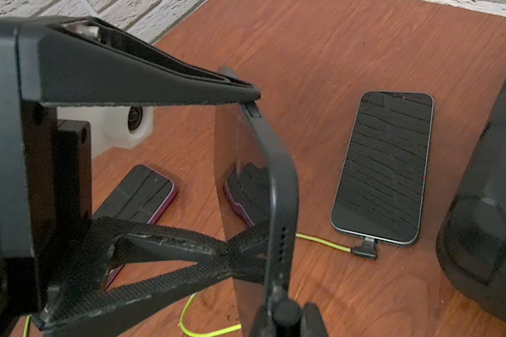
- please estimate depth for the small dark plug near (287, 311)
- approximately 8.5 centimetres
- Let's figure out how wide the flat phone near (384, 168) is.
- approximately 7.0 centimetres
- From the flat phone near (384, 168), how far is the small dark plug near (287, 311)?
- approximately 23.7 centimetres
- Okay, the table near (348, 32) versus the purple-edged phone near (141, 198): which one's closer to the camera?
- the purple-edged phone
